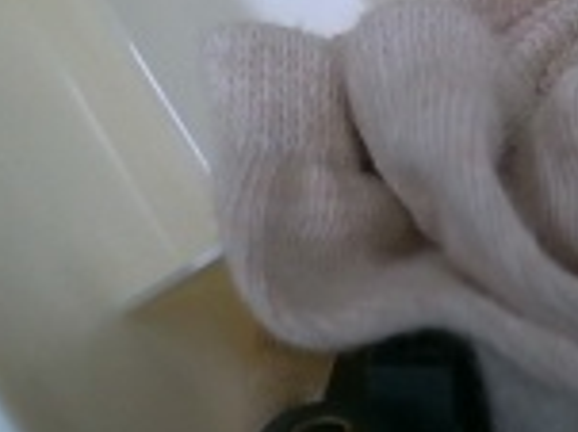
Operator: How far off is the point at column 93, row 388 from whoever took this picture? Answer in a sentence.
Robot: The estimated depth of the point at column 93, row 388 from the camera is 0.084 m.
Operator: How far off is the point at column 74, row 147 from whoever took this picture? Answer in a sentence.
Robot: The estimated depth of the point at column 74, row 147 from the camera is 0.117 m.
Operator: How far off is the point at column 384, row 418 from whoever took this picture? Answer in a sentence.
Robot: The estimated depth of the point at column 384, row 418 from the camera is 0.072 m.
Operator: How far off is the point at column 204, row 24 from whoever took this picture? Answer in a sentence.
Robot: The estimated depth of the point at column 204, row 24 from the camera is 0.145 m.
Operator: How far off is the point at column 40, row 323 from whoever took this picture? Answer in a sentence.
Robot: The estimated depth of the point at column 40, row 323 from the camera is 0.084 m.
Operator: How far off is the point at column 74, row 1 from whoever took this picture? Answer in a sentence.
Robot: The estimated depth of the point at column 74, row 1 from the camera is 0.147 m.
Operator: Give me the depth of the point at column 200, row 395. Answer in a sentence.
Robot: In this image, the depth of the point at column 200, row 395 is roughly 0.095 m.
